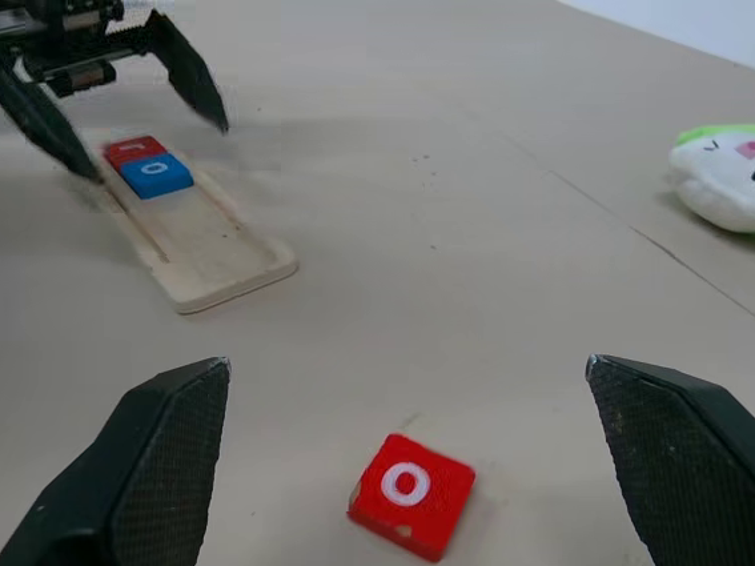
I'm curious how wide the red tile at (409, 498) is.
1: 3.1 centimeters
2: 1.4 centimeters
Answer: 1
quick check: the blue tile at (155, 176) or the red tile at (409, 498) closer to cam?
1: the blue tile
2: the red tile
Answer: 2
